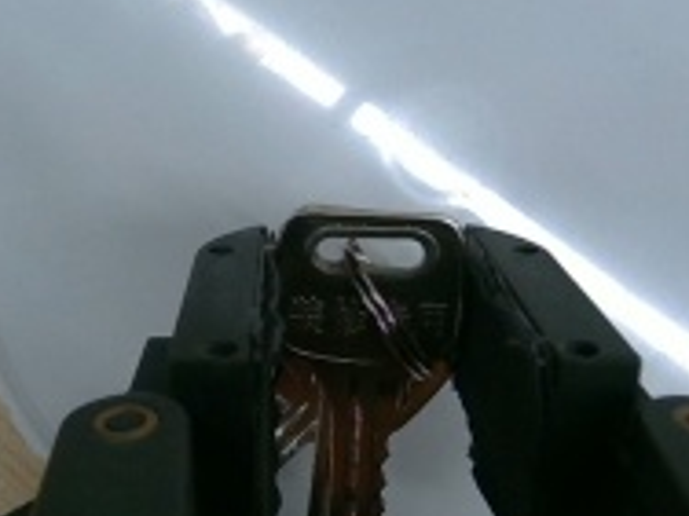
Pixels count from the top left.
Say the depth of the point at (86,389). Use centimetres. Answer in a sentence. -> The z-distance from the camera to the point at (86,389) is 12.8 centimetres.
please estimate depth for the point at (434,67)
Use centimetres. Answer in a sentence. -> In camera coordinates, the point at (434,67) has a depth of 13.3 centimetres.
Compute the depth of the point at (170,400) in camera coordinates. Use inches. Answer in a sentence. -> The camera sees the point at (170,400) at a depth of 2.9 inches.
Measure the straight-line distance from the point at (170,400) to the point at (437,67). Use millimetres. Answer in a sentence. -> The direct distance between the point at (170,400) and the point at (437,67) works out to 80 millimetres.
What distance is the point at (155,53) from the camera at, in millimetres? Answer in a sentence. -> The camera sees the point at (155,53) at a depth of 128 millimetres.
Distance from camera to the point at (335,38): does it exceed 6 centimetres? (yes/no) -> Yes.
